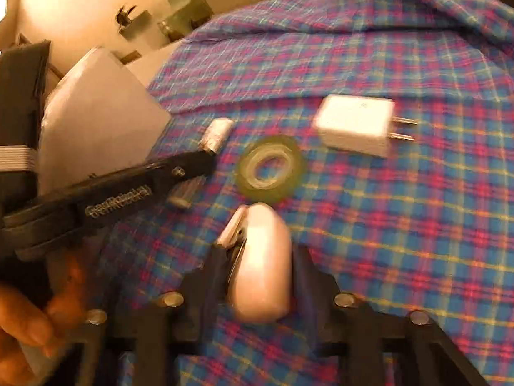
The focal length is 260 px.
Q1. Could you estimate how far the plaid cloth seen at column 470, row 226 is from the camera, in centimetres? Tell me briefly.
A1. I'd estimate 9.3 centimetres.

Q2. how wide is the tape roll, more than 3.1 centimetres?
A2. yes

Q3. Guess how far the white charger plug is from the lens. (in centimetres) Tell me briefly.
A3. 13.4 centimetres, roughly.

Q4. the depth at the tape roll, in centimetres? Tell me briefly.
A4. Around 15.3 centimetres.

